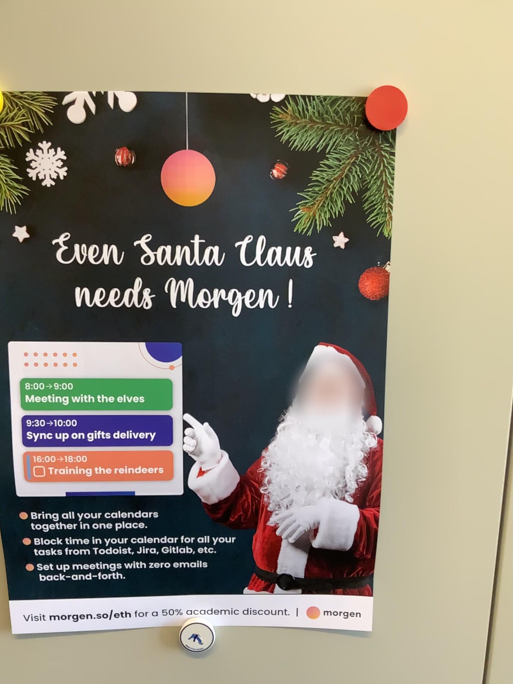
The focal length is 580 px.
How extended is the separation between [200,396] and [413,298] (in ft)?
0.58

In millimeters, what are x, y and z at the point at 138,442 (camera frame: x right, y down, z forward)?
(-90, 76, 443)

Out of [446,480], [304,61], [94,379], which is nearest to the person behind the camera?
[304,61]

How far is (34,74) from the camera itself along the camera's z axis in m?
0.40

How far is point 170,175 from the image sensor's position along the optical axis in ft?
1.36

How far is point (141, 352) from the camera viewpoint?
432mm

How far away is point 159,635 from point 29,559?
127mm

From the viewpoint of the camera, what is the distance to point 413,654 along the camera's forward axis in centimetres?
50

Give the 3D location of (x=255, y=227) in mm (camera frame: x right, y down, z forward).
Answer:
(-1, -83, 423)

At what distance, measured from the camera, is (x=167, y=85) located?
0.40 metres

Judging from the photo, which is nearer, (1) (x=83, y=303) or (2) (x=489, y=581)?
(1) (x=83, y=303)

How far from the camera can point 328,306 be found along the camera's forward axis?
436 mm

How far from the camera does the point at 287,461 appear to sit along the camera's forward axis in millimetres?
453

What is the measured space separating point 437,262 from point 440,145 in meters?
0.08

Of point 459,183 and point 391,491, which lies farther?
point 391,491

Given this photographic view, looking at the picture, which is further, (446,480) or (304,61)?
(446,480)

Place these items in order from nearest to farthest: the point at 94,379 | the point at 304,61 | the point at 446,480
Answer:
the point at 304,61 < the point at 94,379 < the point at 446,480

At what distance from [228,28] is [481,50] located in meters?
0.18

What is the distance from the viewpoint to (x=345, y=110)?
0.41 meters

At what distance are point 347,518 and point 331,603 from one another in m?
0.08

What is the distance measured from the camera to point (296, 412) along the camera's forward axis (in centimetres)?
45

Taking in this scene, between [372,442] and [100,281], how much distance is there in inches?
9.4

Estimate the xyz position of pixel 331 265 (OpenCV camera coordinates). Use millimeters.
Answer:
(55, -57, 431)
